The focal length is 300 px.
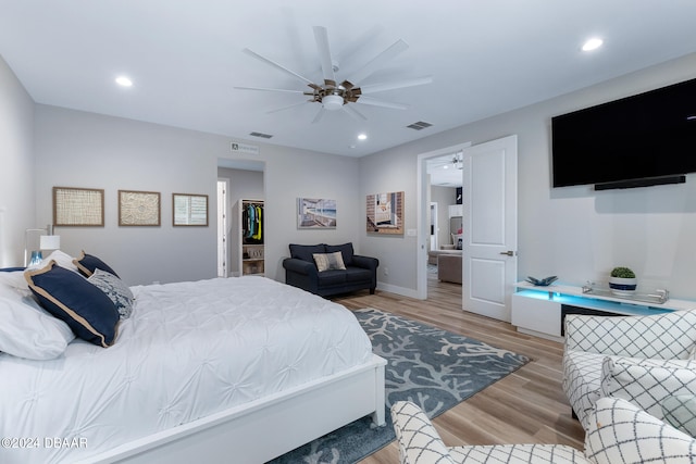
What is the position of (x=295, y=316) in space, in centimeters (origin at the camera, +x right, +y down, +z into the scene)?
(-32, 51, 179)

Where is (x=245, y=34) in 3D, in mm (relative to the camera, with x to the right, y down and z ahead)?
(-791, -1523, 2281)

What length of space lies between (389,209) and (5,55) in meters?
4.95

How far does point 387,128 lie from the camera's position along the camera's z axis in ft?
14.6

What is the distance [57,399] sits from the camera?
1.10 metres

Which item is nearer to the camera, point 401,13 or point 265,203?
point 401,13

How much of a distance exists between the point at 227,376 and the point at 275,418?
362 millimetres

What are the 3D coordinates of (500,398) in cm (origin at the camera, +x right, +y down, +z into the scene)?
(113, 123, 219)

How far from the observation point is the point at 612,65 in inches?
109

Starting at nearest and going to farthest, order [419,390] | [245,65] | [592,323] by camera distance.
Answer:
[592,323], [419,390], [245,65]

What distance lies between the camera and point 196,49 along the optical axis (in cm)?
246

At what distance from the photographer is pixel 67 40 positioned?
7.68ft

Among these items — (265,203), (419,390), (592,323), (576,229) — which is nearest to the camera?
(592,323)

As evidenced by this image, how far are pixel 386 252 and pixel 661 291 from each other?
12.2ft

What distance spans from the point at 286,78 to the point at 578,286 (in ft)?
12.6

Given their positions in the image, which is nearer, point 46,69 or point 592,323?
point 592,323

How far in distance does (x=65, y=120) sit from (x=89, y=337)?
374 centimetres

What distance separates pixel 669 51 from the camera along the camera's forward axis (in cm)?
256

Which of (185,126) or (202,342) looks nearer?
(202,342)

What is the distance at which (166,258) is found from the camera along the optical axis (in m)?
4.31

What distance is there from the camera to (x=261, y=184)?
7312mm

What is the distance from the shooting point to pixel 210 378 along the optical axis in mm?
1375

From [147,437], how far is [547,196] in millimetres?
4154
